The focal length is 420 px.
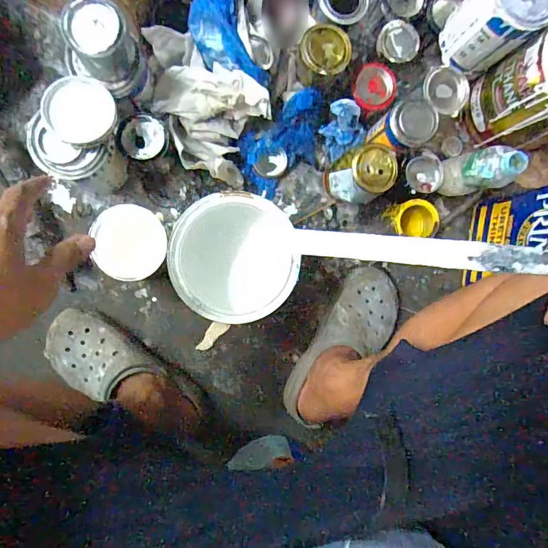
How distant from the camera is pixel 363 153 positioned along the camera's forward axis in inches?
24.59

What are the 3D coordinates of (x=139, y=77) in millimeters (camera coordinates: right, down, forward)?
(-189, -275, 595)

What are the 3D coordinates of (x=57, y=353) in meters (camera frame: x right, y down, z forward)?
(-0.339, 0.124, 0.665)

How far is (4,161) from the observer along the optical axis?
2.242 feet

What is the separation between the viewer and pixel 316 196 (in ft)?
2.444

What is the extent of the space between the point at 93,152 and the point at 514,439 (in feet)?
1.917

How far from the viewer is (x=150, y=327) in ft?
2.350

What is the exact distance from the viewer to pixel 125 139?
2.043 ft

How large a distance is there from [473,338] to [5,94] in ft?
2.490

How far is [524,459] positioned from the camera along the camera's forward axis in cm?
34.2

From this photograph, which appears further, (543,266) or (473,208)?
(473,208)

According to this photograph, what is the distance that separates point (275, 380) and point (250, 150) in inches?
15.41

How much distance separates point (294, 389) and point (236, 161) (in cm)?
39.6

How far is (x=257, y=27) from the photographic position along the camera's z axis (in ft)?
1.917

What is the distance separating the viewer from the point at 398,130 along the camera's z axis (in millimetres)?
626

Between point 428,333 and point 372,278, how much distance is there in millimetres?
251

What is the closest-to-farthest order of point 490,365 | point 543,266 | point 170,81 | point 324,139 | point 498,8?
point 543,266
point 490,365
point 498,8
point 170,81
point 324,139

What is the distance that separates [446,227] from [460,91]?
0.778 feet

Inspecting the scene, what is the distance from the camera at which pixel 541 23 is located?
1.858 feet

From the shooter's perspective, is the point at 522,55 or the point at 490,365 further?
the point at 522,55

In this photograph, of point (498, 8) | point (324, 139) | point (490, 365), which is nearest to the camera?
point (490, 365)

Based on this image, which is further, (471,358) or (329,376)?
(329,376)

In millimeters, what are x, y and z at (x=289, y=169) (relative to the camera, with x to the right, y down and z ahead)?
(27, -180, 732)
